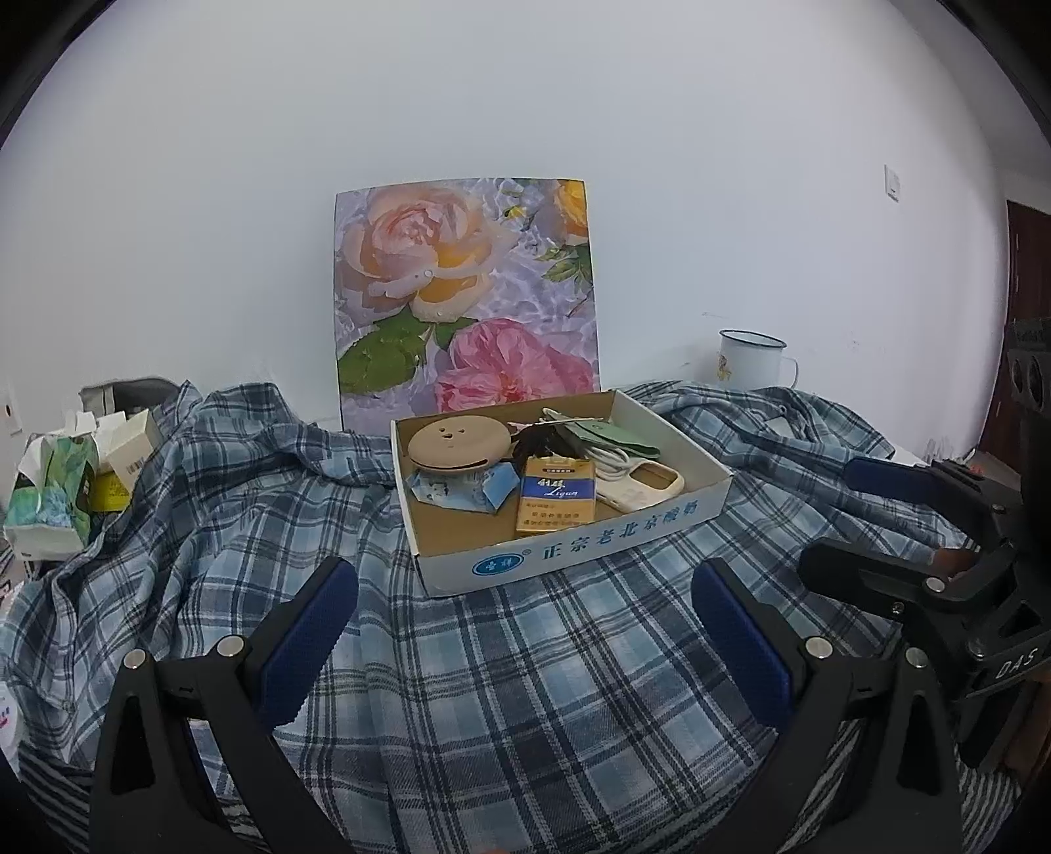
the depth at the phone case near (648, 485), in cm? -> Around 31.9 cm
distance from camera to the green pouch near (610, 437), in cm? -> Around 34.7 cm
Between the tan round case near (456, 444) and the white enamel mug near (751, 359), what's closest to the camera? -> The tan round case
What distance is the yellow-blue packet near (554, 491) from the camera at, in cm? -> Around 30.4 cm
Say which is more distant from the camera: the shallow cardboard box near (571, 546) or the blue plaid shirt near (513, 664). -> The shallow cardboard box
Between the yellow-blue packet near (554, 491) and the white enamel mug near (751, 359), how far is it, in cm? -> Around 36.8 cm
